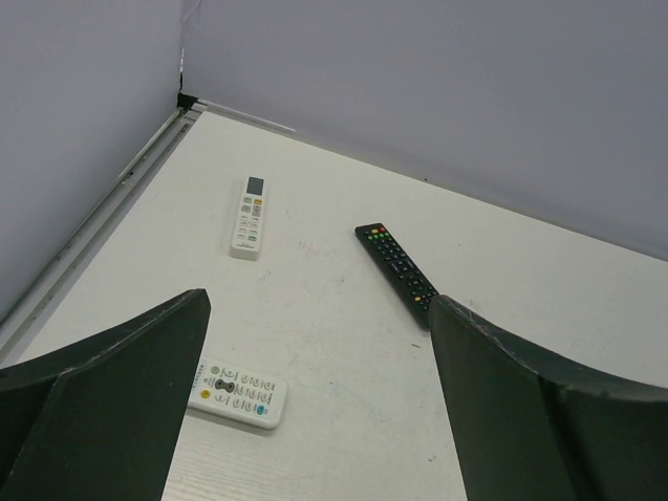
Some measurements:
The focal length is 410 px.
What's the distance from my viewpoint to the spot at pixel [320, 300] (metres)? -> 0.512 m
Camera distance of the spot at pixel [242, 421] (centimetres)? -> 37.7 cm
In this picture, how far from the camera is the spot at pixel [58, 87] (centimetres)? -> 41.5 cm
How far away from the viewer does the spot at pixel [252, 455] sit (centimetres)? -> 37.2 cm
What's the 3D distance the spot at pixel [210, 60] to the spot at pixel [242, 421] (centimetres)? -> 58.1 cm
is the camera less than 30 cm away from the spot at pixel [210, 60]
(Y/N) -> N
